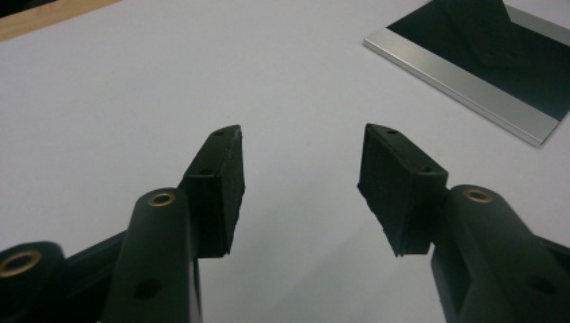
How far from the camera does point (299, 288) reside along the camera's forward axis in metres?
0.151

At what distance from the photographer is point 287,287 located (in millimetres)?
151

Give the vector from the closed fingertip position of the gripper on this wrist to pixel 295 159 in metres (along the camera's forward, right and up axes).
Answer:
(0.090, 0.002, -0.003)

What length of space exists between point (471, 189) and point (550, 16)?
352mm

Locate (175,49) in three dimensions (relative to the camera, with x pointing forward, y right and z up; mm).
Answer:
(269, -101, 104)

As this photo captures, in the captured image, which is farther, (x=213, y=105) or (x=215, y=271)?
(x=213, y=105)

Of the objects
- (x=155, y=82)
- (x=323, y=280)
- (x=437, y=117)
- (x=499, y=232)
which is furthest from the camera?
(x=155, y=82)

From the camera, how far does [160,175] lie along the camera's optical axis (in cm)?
19.0

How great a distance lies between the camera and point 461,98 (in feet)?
0.752

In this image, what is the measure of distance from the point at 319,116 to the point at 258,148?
5.4 centimetres

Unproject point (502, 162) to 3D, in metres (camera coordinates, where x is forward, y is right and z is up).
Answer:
(0.196, 0.147, 0.000)

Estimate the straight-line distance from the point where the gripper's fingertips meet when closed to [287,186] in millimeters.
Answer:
81

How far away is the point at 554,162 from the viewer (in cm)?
19.6

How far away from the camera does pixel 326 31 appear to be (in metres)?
0.284

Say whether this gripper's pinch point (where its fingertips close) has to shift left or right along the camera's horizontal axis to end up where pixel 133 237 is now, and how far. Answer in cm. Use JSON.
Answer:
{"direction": "left", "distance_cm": 3.8}

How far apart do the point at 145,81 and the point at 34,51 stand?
0.394 ft

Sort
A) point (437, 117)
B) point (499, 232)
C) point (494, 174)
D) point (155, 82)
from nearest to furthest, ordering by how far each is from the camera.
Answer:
point (499, 232) → point (494, 174) → point (437, 117) → point (155, 82)

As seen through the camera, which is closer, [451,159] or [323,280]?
[323,280]

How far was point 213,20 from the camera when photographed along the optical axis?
0.295 m

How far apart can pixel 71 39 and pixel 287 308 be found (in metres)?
0.308

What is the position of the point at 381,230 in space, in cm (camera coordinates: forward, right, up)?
(16.9, 5.6, -4.0)

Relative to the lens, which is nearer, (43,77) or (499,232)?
(499,232)

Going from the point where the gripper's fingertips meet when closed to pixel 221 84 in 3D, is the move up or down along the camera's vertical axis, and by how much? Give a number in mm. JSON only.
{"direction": "up", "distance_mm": 59}

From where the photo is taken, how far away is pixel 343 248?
0.536ft

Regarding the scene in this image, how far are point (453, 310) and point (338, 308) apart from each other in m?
0.089

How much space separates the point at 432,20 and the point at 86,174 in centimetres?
32.8

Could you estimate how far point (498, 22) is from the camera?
0.931 ft
